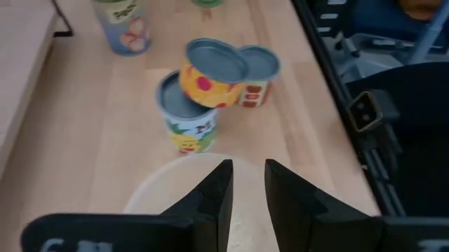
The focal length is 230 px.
Question: If this photo were rotated 180 degrees, which side of the mixed fruit can @ (121, 13) would the tomato can @ (215, 68) be on: right or left?
Answer: left

Question: For someone facing the camera, would it be right to tell them the mixed fruit can @ (121, 13) is on their right compared to the tomato can @ (215, 68)?
Answer: yes

Question: With a gradient filter shading the upper part of the frame, which of the mixed fruit can @ (121, 13) or the tomato can @ (215, 68) receives heavier shading?
Answer: the mixed fruit can

